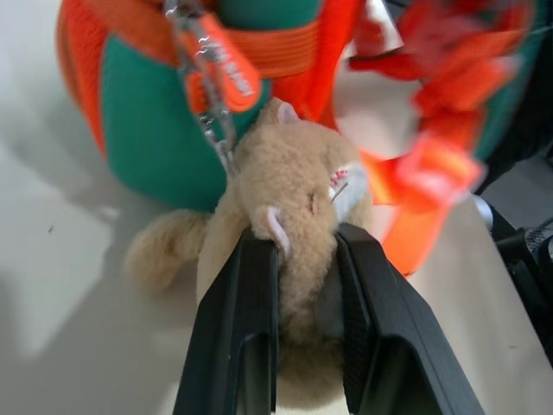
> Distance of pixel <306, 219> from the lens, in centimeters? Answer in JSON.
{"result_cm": 8}
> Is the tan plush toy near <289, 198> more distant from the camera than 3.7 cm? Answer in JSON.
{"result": true}
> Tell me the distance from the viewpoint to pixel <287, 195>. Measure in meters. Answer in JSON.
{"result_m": 0.09}
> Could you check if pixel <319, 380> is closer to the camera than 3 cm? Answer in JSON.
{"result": false}
